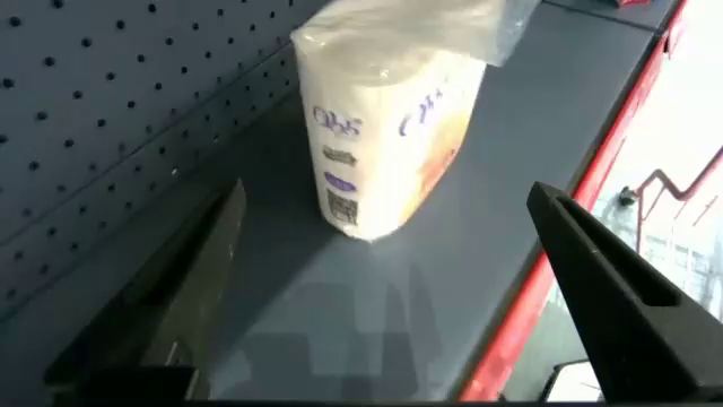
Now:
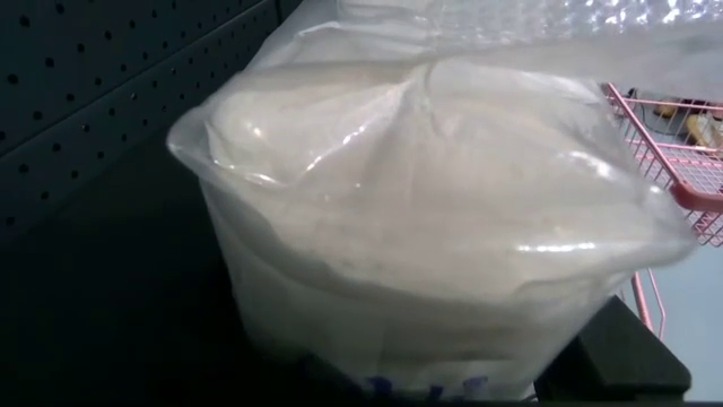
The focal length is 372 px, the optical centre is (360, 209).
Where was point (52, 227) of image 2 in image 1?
[272, 118]
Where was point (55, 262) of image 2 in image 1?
[276, 141]
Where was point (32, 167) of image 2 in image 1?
[266, 75]
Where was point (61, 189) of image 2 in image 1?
[277, 92]
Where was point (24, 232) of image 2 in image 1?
[257, 118]
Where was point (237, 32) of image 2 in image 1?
out of view
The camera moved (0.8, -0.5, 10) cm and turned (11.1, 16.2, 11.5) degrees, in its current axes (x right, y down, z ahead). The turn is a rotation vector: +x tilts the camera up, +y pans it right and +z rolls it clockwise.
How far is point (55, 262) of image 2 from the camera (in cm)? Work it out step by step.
Match in image 1: (276, 141)
Lens distortion: small
With the camera's turn undone = (276, 141) rotated by (-11.1, -16.2, -11.5) degrees = (151, 241)
Shift in x = 151 − 55 = 96 px
Pixels from centre = 151 − 360 = -209 px
Depth = (focal length × move right − pixels from centre × move ahead) ÷ shift = (372 × 0.8 − (-209) × 10) ÷ 96 = (297.6 − (-2090)) ÷ 96 = 2387.6 ÷ 96 = 24.9 cm
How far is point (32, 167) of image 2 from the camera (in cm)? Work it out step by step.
Match in image 1: (266, 75)
Lens distortion: small
With the camera's turn undone = (266, 75) rotated by (-11.1, -16.2, -11.5) degrees = (129, 174)
Shift in x = 129 − 32 = 97 px
Pixels from centre = 129 − 360 = -231 px
Depth = (focal length × move right − pixels from centre × move ahead) ÷ shift = (372 × 0.8 − (-231) × 10) ÷ 97 = (297.6 − (-2310)) ÷ 97 = 2607.6 ÷ 97 = 26.9 cm
